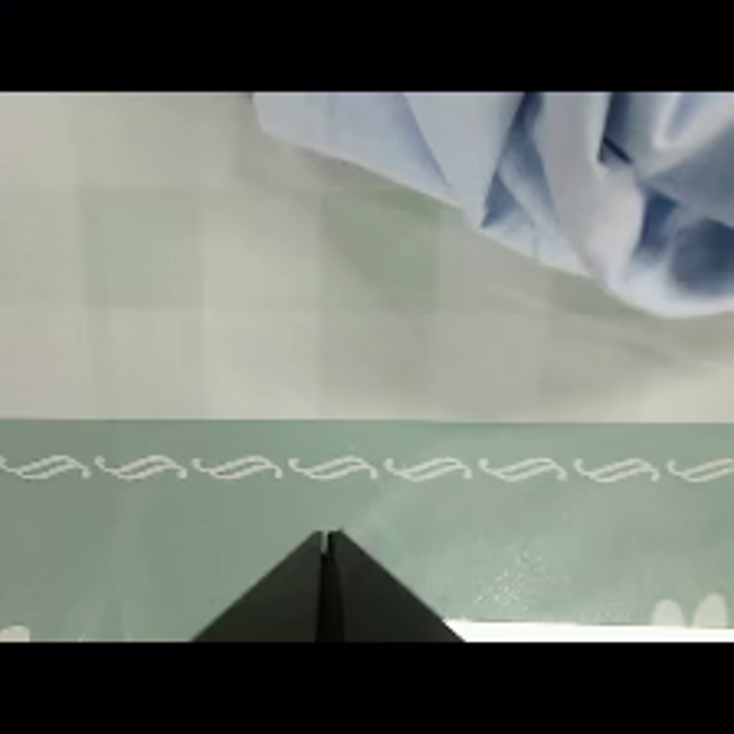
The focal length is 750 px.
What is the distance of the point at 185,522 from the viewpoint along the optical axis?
12.09 inches

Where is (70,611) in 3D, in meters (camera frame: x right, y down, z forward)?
(-0.105, 0.086, 0.318)

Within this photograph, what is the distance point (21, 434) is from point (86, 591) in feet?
0.241

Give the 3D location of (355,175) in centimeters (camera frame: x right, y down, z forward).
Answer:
(1.3, -8.2, 26.5)

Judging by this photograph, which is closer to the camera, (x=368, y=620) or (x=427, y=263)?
(x=368, y=620)

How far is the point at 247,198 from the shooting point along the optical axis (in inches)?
10.48

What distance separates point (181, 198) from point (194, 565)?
0.486ft

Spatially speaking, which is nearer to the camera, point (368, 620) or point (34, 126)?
point (368, 620)

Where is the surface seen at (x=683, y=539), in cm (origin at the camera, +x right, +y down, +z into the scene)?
(15.4, 5.5, 31.8)

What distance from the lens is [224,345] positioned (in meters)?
0.283

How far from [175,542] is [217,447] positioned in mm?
46

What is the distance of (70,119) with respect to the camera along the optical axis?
0.255m

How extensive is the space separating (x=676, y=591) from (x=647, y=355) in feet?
0.359

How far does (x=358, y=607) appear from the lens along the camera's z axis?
14.6cm

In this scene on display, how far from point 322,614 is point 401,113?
170 millimetres

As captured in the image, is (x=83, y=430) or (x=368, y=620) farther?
(x=83, y=430)

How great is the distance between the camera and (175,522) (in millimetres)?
307

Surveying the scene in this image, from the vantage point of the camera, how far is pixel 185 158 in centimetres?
26.1

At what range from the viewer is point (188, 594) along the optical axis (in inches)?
12.53

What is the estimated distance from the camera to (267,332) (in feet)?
0.926

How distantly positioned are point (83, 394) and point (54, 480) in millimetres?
39
